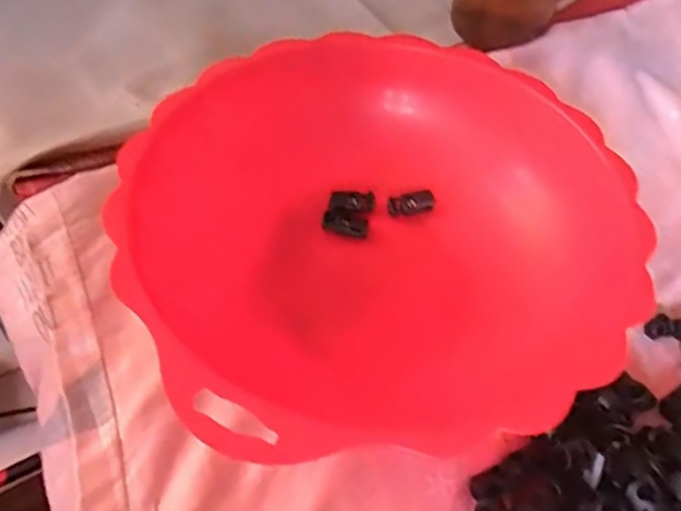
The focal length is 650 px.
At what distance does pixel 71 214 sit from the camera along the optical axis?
1.220 feet

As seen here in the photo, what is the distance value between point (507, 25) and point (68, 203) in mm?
332

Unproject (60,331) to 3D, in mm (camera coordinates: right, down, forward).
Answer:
(-142, 39, 332)

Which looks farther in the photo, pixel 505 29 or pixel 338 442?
pixel 505 29

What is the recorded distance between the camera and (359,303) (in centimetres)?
35.0

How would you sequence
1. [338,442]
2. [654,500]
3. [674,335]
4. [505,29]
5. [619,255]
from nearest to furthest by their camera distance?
[338,442] < [654,500] < [619,255] < [674,335] < [505,29]

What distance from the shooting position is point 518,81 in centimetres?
36.3

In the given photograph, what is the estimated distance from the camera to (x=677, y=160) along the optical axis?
43.0 cm

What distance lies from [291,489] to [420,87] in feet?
0.708

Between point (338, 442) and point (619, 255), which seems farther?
point (619, 255)

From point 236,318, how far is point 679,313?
241 mm

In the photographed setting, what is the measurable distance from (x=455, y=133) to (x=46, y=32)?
311 millimetres

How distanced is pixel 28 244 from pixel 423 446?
239mm

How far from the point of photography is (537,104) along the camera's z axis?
13.74 inches

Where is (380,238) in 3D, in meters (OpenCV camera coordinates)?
(0.023, -0.010, 0.381)

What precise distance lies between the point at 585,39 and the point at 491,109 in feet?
0.661

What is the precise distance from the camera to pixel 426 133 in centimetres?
34.4

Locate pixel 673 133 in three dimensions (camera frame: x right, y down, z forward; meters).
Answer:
(0.226, -0.083, 0.445)

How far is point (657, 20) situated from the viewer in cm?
51.9

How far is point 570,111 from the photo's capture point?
0.351 metres

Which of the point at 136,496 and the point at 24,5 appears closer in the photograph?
the point at 136,496

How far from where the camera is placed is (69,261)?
35.6 cm

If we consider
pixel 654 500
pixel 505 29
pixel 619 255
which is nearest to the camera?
pixel 654 500
